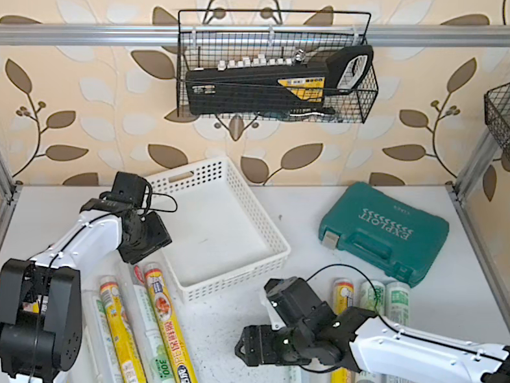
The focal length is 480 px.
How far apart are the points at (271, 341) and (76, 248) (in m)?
0.361
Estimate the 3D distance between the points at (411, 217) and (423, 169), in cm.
18.3
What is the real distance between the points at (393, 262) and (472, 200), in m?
0.395
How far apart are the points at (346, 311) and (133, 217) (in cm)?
36.2
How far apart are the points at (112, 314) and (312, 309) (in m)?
0.435
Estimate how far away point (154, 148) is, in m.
1.174
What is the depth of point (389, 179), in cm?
125.0
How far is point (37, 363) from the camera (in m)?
0.564
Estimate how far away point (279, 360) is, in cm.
79.1
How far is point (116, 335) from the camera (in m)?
0.934
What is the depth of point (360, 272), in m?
0.783
